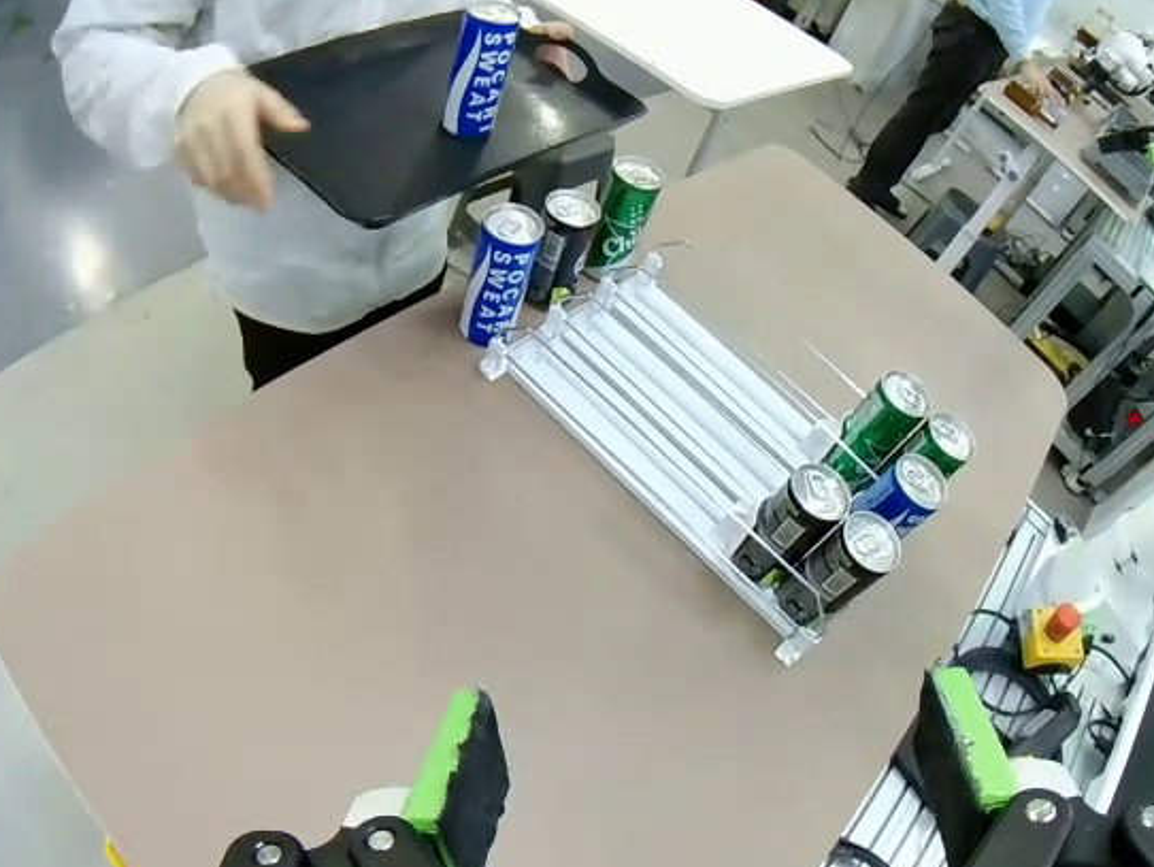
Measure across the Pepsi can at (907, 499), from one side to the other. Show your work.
Actual span ≈ 5.2 cm
Edge pixels: (882, 473), (926, 519)
Span in the image = √((926 - 882)² + (519 - 473)²) = 64 px
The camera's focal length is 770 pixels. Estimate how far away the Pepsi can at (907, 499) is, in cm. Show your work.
Depth = focal length × actual span / span in the image = 770 × 5.2 / 64 = 62.6 cm
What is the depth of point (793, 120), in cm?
318.8
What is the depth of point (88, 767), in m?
0.403
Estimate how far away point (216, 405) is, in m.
1.534
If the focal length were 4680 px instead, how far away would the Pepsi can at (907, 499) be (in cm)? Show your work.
Depth = focal length × actual span / span in the image = 4680 × 5.2 / 64 = 380.2 cm
